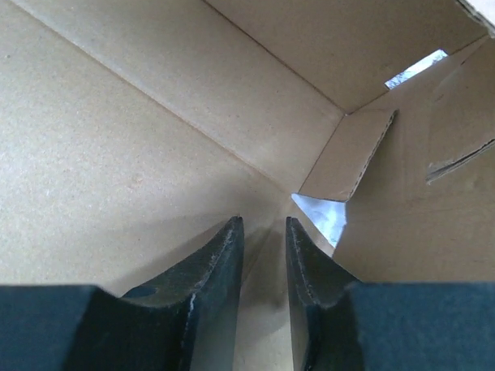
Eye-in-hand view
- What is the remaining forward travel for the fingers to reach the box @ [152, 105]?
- It's 33 millimeters.
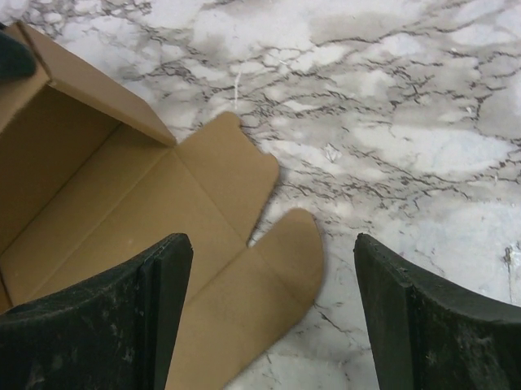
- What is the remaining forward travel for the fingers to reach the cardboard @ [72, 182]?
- It's 87 millimeters.
